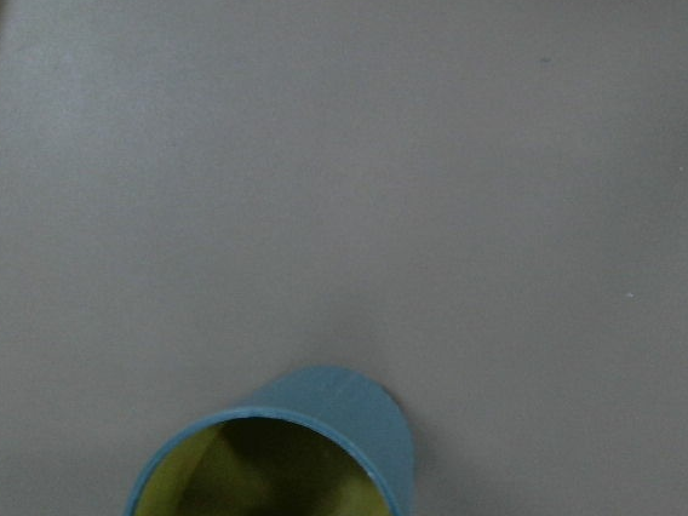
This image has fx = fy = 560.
(1) What depth does the camera see the spot at 218,177 at? A rough figure will do.
Solution: 26 centimetres
(2) What depth does the camera see the spot at 600,400 at? A rough figure will do.
Solution: 25 centimetres
(3) What depth does the camera see the spot at 638,145 at? A rough figure will do.
Solution: 25 centimetres
(4) What depth does the camera see the spot at 191,212 at? A rough figure will do.
Solution: 26 centimetres
(5) What depth does the camera see the spot at 391,44 at? A rough figure will do.
Solution: 26 centimetres
